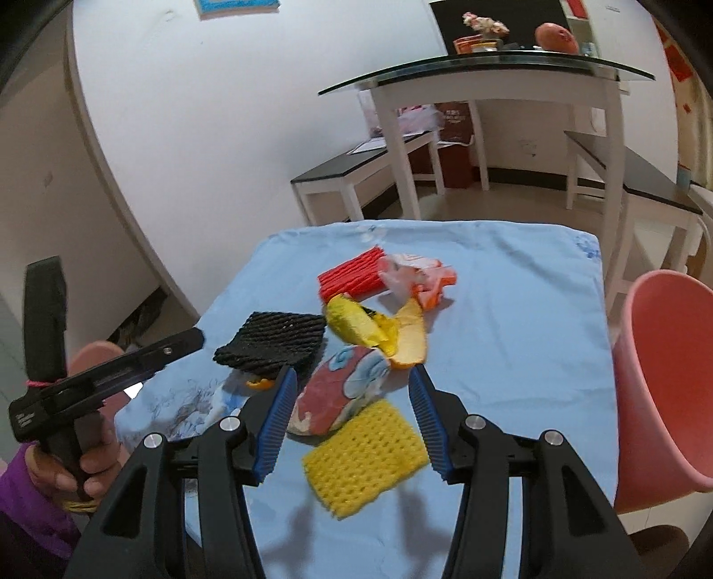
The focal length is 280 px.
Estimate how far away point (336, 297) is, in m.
0.281
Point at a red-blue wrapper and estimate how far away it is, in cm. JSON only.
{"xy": [342, 392], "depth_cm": 17.8}
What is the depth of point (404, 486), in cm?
14.7
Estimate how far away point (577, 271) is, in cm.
21.3
